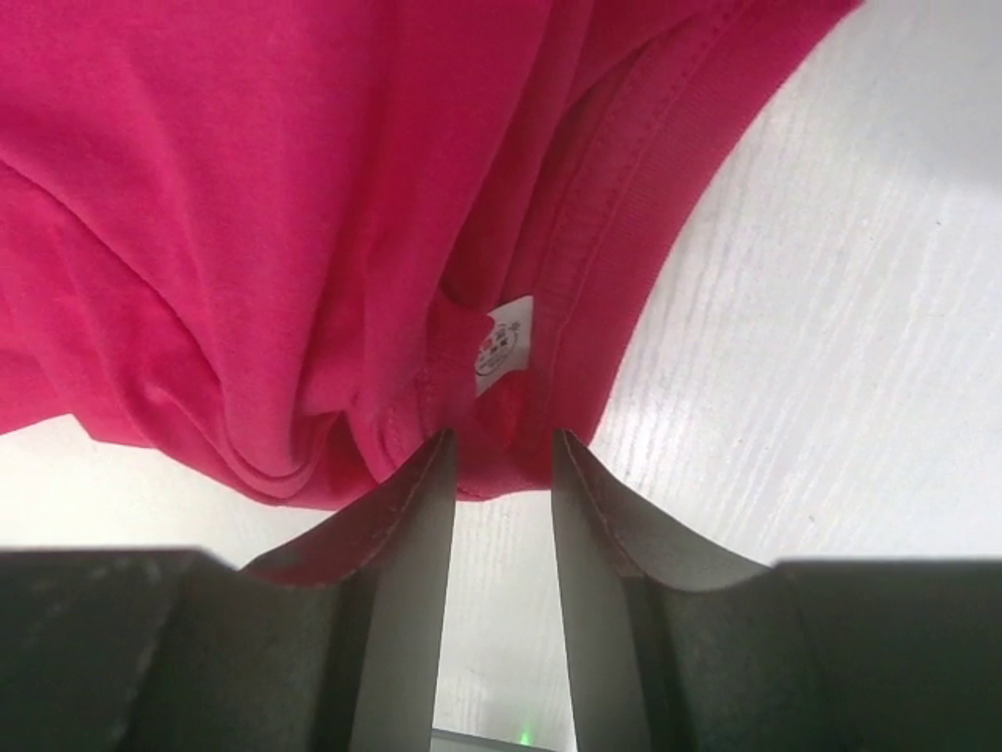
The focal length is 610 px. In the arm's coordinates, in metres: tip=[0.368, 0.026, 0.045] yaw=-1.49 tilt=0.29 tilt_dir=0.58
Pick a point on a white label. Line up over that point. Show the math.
White label: pixel (501, 345)
Where the gripper would land: (507, 410)
Error right in the image ≈ -0.001 m
Error up in the image ≈ 0.019 m
Image right, in the arm's axes = (cos(yaw), sin(yaw)) = (cos(-1.49), sin(-1.49)) = (0.081, -0.997)
Image up, in the arm's axes = (-sin(yaw), cos(yaw)) = (0.997, 0.081)
Move = error right × image right + error up × image up = -0.001 × (0.081, -0.997) + 0.019 × (0.997, 0.081) = (0.019, 0.003) m
New position = tip + move = (0.368, 0.026) + (0.019, 0.003) = (0.387, 0.029) m
Distance to move = √(0.019² + 0.003²) = 0.019 m
Lined up before moving (within 0.02 m)? 0.019 < 0.02, so yes
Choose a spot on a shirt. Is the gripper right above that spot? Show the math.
Shirt: pixel (282, 235)
Where the gripper would land: (507, 410)
Error right in the image ≈ -0.044 m
Error up in the image ≈ 0.055 m
Image right, in the arm's axes = (cos(yaw), sin(yaw)) = (cos(-1.49), sin(-1.49)) = (0.081, -0.997)
Image up, in the arm's axes = (-sin(yaw), cos(yaw)) = (0.997, 0.081)
Move = error right × image right + error up × image up = -0.044 × (0.081, -0.997) + 0.055 × (0.997, 0.081) = (0.051, 0.048) m
New position = tip + move = (0.368, 0.026) + (0.051, 0.048) = (0.419, 0.074) m
Distance to move = √(0.051² + 0.048²) = 0.070 m
Lined up (within 0.02 m)? 0.070 ≥ 0.02, so no
